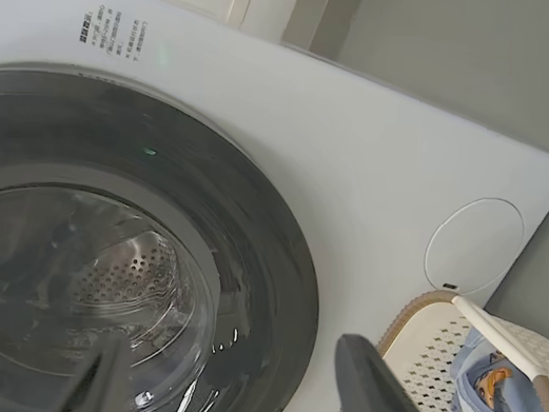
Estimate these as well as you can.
Q1. Point column 479, row 351 and point column 77, row 46: which is further from the camera?
A1. Point column 479, row 351

Q2. How far back from the lens is point column 517, row 161?
A2. 50.4 cm

Q3. What is the depth value of point column 274, row 180?
A3. 45.0 cm

Q4. Which is closest to the camera between point column 34, row 31 and point column 133, row 289?
A4. Point column 34, row 31

Q5. camera to point column 25, row 203 distance pls
A5. 42.5 cm

Q6. how far is point column 133, row 289 from point column 34, row 31 in real life
A6. 25.4 cm

Q7. How far from point column 25, row 203 is point column 517, row 161?
A7. 43.8 cm

